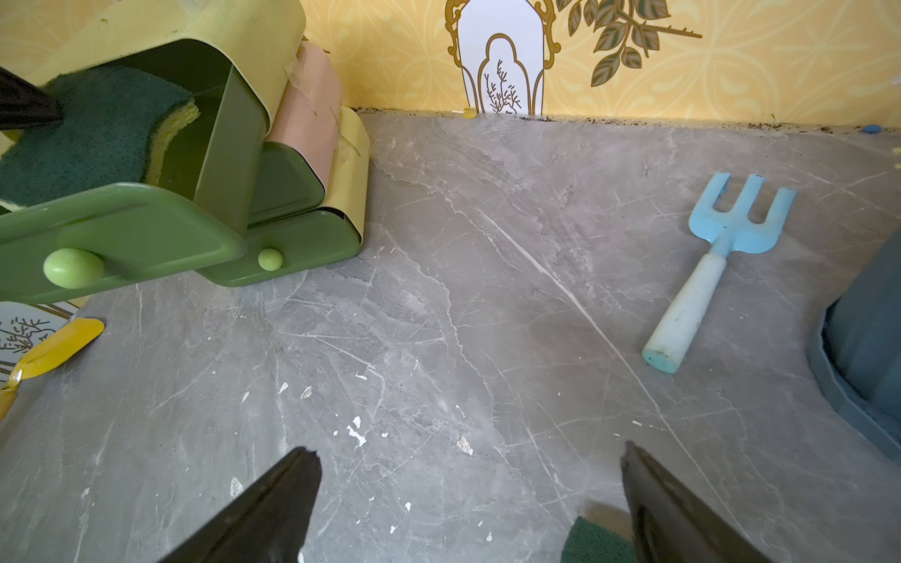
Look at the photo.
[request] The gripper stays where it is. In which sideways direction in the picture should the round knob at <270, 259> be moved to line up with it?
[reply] Right
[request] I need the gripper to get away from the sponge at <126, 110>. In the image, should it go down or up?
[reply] Down
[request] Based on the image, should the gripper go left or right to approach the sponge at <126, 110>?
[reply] Left
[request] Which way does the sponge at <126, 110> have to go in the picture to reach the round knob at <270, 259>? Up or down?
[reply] Down
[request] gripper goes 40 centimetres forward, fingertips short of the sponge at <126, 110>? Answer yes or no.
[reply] No
